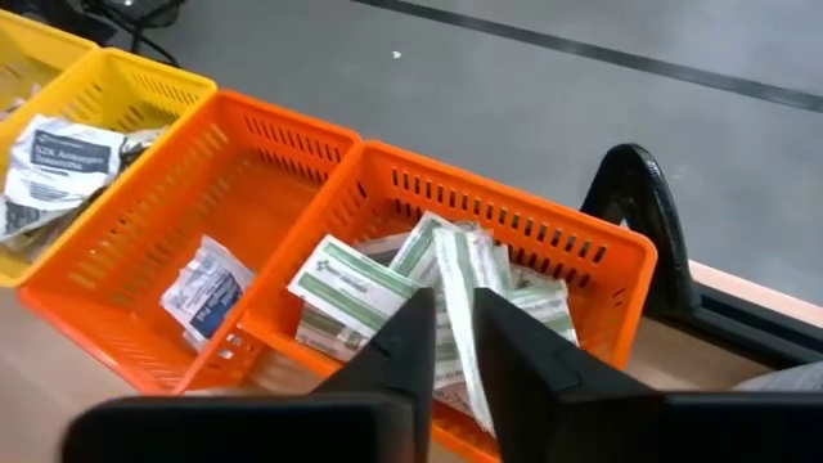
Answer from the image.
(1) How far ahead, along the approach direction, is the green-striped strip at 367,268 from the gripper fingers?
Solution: 0.090 meters
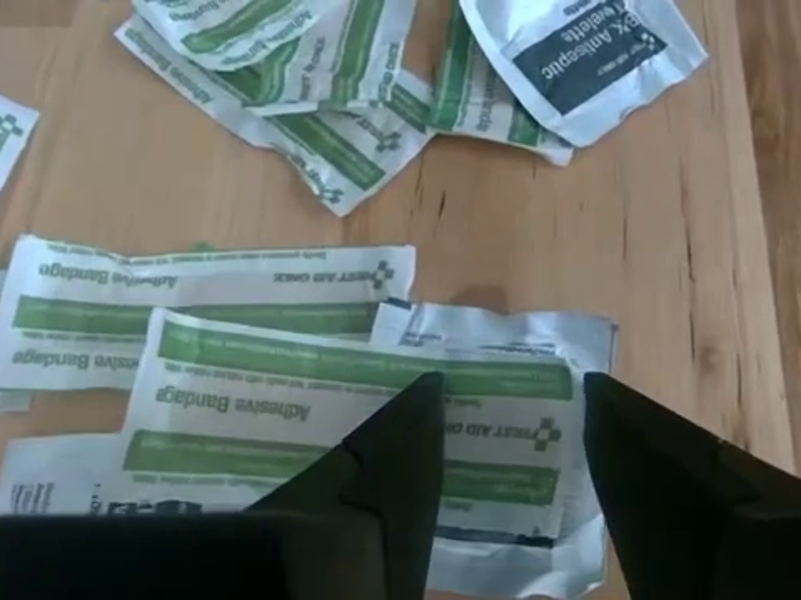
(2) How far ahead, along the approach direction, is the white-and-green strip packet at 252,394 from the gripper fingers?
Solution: 0.005 meters
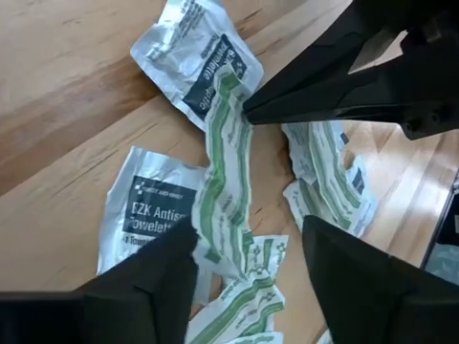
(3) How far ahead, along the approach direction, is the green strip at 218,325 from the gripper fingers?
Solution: 0.011 meters
